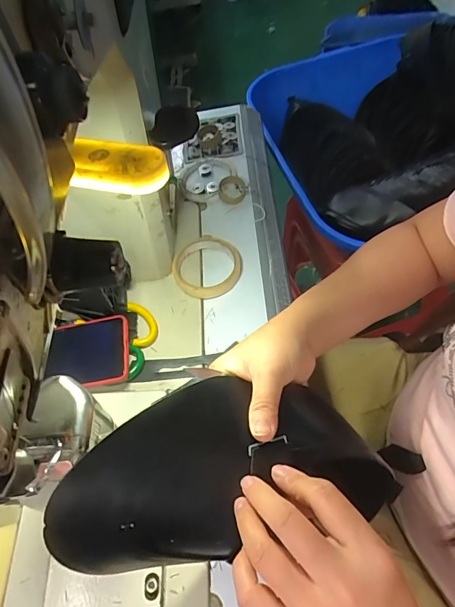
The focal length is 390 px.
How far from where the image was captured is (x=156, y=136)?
0.357 metres

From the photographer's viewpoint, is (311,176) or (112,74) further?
(311,176)

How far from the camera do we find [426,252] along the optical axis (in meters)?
0.404

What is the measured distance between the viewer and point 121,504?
0.249 m

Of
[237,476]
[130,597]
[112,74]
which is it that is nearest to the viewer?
[237,476]

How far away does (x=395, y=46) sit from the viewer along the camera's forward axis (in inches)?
39.51

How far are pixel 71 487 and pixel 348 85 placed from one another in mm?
1093

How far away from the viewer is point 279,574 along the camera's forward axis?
0.208 metres

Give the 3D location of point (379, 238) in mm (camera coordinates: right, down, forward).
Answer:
(167, -72, 431)

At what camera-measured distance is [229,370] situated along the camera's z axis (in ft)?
0.988

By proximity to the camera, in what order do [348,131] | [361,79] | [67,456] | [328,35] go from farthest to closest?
[328,35] > [361,79] > [348,131] > [67,456]

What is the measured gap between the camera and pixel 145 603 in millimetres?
332

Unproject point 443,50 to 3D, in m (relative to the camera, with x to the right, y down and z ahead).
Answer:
(0.427, -0.499, 0.776)

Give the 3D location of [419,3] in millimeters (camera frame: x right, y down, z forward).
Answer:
(923, -1443, 1890)

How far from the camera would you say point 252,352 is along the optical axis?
0.305 m

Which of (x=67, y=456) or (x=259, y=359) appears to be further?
(x=259, y=359)

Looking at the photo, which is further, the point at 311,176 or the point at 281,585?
the point at 311,176

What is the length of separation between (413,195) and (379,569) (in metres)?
0.623

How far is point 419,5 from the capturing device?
1894 mm

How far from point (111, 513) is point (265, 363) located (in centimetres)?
14.1

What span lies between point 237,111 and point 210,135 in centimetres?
9.5

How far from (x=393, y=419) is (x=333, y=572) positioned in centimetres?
30.8

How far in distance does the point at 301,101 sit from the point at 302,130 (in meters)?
0.089
